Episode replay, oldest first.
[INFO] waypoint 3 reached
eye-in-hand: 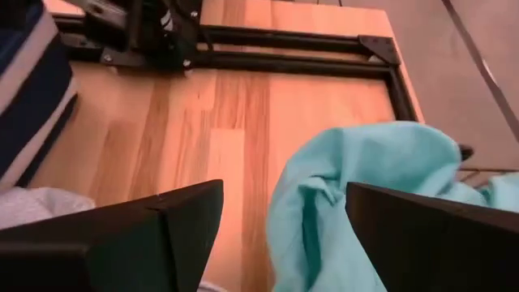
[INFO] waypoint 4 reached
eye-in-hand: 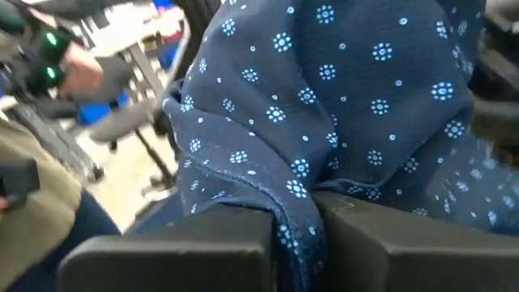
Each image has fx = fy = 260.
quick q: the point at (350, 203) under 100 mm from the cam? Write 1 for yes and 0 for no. 1
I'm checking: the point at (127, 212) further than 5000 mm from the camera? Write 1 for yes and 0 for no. 0
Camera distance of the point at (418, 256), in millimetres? 42 mm.
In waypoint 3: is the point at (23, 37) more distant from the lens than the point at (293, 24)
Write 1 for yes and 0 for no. 0
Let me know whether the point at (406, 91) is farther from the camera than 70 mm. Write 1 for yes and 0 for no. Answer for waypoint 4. 1
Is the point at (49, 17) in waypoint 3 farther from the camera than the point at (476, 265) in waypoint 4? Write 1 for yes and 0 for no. 1
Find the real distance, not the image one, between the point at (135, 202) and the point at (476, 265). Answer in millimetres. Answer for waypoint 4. 2316 mm.
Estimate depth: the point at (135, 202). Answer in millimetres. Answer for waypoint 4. 2074 mm.
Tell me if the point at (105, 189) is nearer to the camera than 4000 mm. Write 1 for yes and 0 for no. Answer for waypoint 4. 1
